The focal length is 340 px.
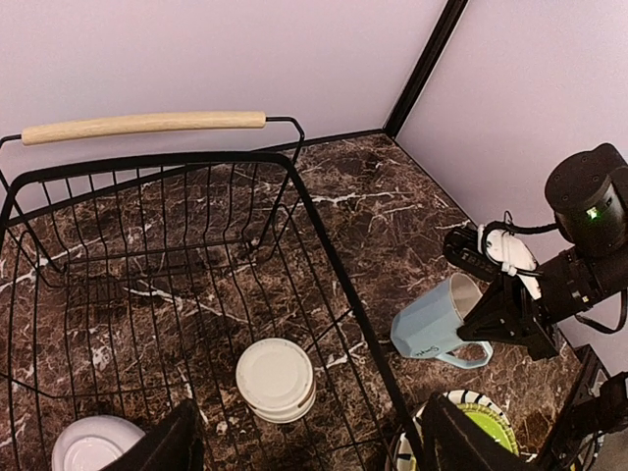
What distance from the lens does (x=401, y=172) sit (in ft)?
2.282

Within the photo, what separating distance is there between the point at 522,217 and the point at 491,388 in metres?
0.387

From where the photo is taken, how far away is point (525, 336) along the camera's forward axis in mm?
241

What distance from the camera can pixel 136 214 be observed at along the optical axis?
450 millimetres

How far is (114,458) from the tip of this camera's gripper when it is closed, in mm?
233

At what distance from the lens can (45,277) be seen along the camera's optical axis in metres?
0.347

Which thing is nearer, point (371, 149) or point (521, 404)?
point (521, 404)

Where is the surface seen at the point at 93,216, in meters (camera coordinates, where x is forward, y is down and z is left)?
(0.424, -0.030, 0.309)

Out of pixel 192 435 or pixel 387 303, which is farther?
pixel 387 303

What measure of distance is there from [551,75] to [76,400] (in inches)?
35.41

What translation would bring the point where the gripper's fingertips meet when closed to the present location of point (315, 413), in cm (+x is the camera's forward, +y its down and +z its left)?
(25.9, 14.9, -0.9)

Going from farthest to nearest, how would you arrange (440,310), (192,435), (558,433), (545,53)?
1. (545,53)
2. (558,433)
3. (440,310)
4. (192,435)

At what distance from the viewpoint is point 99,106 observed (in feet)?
1.221

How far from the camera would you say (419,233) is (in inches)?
23.24

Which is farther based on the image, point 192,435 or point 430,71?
point 430,71

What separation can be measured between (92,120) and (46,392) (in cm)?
29.6

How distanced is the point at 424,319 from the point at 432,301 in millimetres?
22

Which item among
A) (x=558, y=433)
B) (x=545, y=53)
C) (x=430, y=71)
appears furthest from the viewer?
(x=430, y=71)

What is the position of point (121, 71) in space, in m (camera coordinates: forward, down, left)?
(0.357, -0.215, 0.240)

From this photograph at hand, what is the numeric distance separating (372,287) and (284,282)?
13.3 cm

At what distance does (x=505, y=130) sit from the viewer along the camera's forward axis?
1.984ft

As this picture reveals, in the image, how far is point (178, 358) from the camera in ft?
1.141

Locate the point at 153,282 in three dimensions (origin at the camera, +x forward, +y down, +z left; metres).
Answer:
(0.395, 0.057, 0.193)

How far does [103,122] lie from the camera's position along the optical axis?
0.263 metres

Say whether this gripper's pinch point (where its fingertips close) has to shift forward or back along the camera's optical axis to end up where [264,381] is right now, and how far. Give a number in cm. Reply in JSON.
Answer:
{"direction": "forward", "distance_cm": 16.6}

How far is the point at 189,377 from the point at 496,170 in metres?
0.702

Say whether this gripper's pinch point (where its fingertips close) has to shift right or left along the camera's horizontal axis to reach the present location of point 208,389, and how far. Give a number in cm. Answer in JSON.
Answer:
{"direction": "left", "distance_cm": 11.0}
